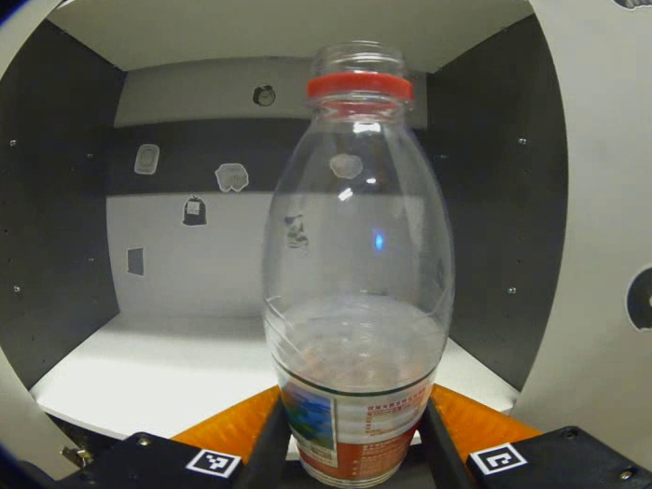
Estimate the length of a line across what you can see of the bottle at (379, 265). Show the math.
Real size ≈ 5.6 cm
Endpoints: (263, 265), (453, 265)
Apparent size = 453 - 263 = 190 px
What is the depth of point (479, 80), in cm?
28.2
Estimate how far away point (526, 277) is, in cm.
23.1
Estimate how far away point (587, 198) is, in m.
0.160
